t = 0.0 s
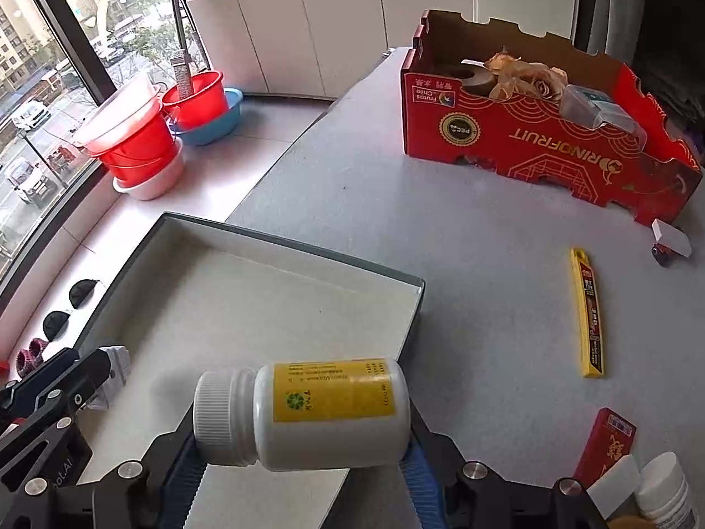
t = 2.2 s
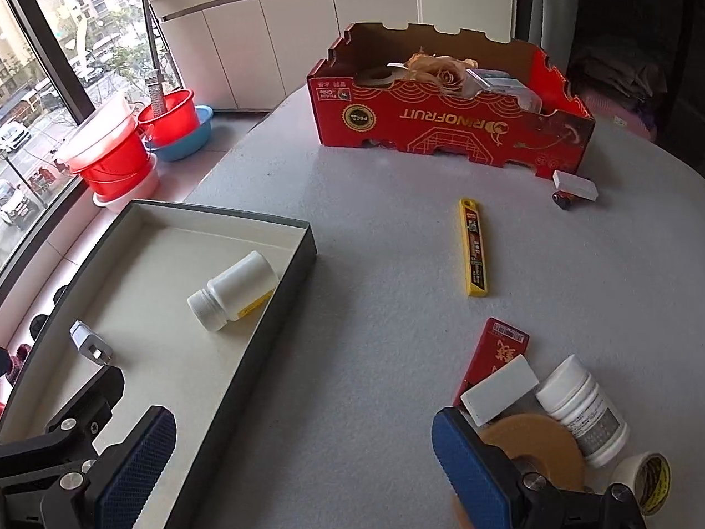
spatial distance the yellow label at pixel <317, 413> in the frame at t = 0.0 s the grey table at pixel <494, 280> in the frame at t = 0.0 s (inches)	7.2
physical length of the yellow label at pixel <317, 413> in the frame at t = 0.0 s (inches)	1.3
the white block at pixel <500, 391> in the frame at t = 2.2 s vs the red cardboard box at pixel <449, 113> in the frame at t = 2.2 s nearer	white block
